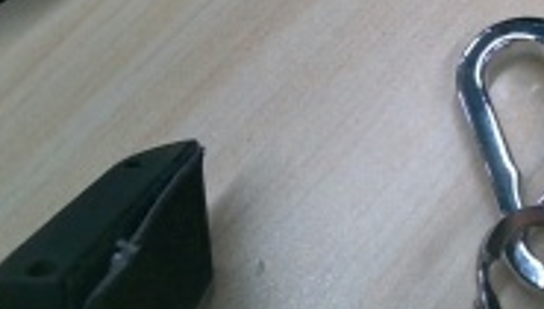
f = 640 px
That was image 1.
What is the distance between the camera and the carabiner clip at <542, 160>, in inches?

It's 4.1 inches away.

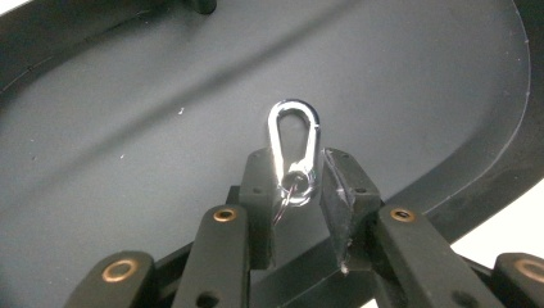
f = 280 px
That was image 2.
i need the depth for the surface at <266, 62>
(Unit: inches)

Around 5.3 inches.

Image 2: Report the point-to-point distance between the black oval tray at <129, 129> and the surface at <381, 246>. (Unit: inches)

Straight line: 4.5 inches.

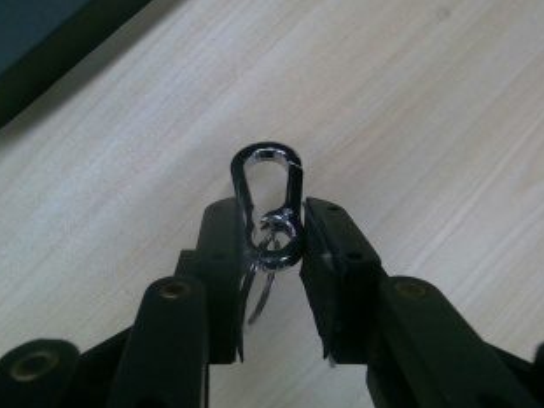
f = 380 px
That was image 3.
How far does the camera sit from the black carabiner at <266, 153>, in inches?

Approximately 4.3 inches.

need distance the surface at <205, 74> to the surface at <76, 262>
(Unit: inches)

approx 3.4 inches

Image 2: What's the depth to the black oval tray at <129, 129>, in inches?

Somewhere near 4.9 inches.

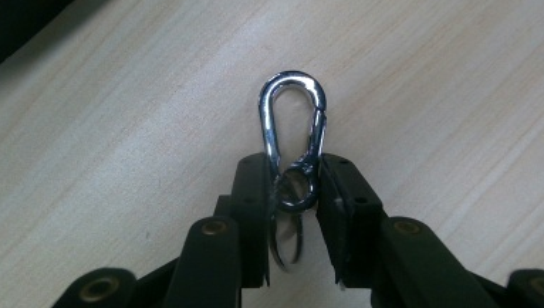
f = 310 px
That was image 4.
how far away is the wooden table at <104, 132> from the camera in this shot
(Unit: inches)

Approximately 4.1 inches.

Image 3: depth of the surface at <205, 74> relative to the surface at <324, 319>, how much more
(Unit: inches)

About 2.4 inches.

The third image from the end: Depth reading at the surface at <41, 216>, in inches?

It's roughly 4.7 inches from the lens.

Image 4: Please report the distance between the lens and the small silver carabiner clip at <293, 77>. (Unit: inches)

That's 4.3 inches.

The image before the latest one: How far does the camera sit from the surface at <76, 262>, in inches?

That's 5.3 inches.

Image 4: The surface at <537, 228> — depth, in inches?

Its depth is about 5.0 inches.

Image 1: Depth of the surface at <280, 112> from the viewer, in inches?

The depth is 4.6 inches.

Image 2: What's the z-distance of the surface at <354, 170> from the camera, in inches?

It's about 3.5 inches away.

